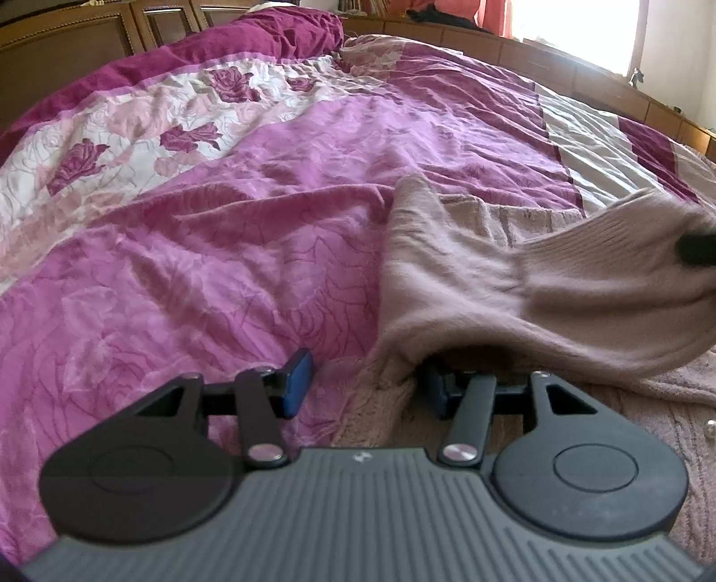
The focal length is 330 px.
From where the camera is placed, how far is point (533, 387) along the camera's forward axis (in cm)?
7.9

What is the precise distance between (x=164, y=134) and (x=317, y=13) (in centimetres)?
93.5

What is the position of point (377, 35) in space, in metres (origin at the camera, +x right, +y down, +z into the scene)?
(0.051, -0.871, 0.980)

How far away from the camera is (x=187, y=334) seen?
154 millimetres

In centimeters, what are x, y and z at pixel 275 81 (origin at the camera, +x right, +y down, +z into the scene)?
(-19.2, -42.6, 62.5)

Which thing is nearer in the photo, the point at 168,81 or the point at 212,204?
the point at 212,204

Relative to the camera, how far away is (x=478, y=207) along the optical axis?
26.7 centimetres

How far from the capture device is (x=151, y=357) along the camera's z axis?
0.14m

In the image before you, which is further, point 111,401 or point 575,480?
point 111,401

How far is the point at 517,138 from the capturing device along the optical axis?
1.668 ft

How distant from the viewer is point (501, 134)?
509 mm

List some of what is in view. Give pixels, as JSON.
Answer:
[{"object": "bright window", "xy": [581, 27]}, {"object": "dusty-pink knit sweater", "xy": [470, 278]}]

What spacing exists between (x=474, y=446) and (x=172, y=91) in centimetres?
59.7

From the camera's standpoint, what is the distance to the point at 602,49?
1652mm

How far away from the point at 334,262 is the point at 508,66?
2.20 meters

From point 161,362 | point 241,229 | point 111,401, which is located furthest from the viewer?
point 241,229

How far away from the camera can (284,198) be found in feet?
0.81

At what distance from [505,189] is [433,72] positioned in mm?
599
